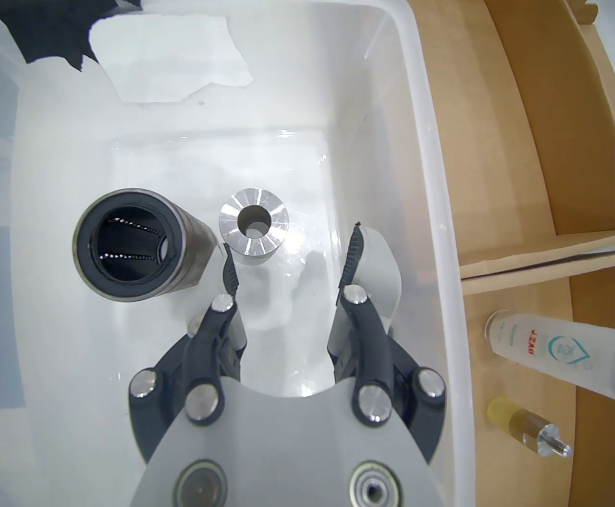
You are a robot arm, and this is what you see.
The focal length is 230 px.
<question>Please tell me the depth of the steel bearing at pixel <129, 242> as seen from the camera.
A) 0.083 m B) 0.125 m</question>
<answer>B)</answer>
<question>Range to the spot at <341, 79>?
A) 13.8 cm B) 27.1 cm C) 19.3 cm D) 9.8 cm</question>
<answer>A)</answer>
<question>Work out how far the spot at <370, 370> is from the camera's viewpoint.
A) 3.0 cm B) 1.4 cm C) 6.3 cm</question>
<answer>C)</answer>
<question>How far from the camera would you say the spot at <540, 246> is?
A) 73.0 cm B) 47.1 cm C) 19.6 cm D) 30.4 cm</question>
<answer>C)</answer>
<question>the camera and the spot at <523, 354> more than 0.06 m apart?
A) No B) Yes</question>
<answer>B)</answer>
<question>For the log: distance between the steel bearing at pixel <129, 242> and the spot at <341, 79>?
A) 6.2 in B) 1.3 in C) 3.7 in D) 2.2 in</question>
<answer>A)</answer>
